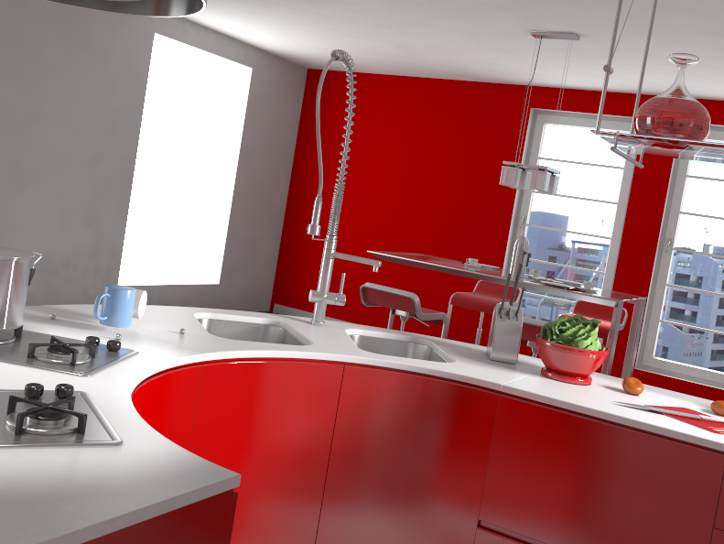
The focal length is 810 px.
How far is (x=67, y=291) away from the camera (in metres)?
6.34

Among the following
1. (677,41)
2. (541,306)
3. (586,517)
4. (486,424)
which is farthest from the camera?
(541,306)

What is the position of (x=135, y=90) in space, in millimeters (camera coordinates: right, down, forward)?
(-1825, -1468, 6547)

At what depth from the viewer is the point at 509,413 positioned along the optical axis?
2.29 m

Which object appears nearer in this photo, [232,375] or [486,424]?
[232,375]

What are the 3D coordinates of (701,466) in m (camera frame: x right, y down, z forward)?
(0.85, 0.49, 2.04)

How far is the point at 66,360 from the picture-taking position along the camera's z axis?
174 cm

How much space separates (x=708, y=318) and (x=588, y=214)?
4.35 ft

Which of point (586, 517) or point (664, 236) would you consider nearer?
point (586, 517)

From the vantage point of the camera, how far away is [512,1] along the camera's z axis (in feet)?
15.2

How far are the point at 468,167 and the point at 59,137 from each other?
11.8ft

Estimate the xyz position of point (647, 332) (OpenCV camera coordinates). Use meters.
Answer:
(2.44, 0.52, 6.90)

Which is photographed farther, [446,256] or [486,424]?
[446,256]

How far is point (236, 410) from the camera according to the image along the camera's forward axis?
2.21 m

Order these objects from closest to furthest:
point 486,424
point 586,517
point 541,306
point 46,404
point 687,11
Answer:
1. point 46,404
2. point 586,517
3. point 486,424
4. point 687,11
5. point 541,306

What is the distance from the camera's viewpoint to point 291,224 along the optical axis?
859 cm

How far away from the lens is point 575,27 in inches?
197

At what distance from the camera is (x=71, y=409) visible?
1405 millimetres

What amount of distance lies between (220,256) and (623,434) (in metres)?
6.16

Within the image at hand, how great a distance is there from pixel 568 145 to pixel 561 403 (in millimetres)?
5418

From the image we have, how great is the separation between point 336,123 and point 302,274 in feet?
5.27

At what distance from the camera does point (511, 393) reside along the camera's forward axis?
90.0 inches

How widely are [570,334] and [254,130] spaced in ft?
19.4
